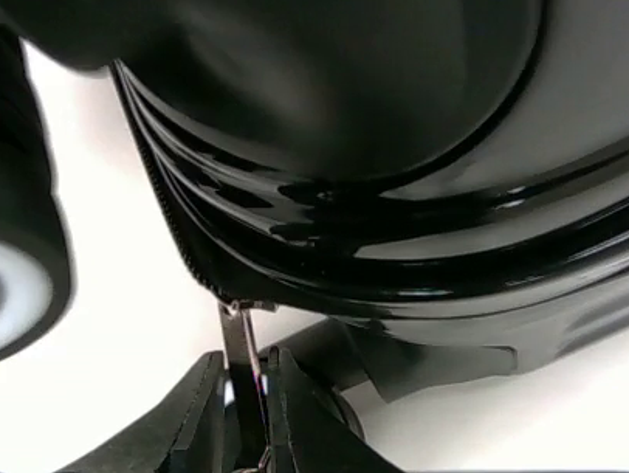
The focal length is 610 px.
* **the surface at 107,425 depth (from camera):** 24.6 centimetres
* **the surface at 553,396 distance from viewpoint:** 20.7 centimetres
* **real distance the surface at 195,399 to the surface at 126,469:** 3.1 centimetres
